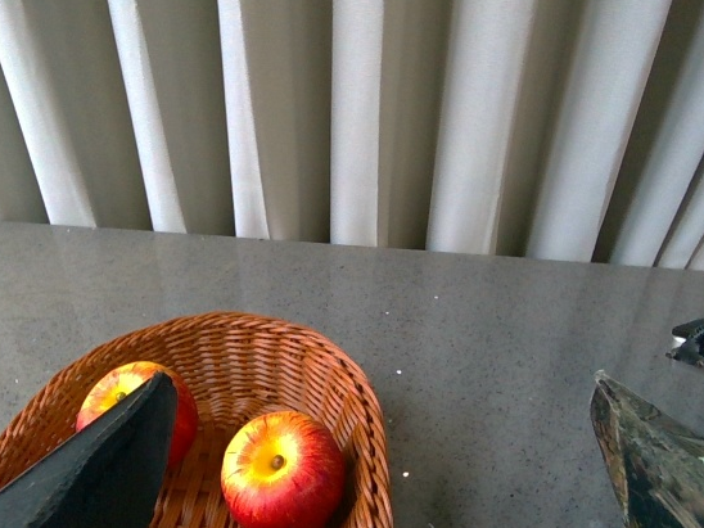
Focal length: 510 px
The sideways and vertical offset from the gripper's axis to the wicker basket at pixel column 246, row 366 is 8 cm left and 19 cm down.
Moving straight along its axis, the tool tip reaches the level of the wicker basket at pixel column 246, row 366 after 25 cm.
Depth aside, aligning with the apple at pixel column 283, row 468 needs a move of 4 cm left and 16 cm down.
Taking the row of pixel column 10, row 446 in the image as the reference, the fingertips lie above it.
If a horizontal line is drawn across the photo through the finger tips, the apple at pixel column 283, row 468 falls below it.
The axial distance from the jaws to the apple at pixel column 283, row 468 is 11 cm.
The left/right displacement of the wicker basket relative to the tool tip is 8 cm left.
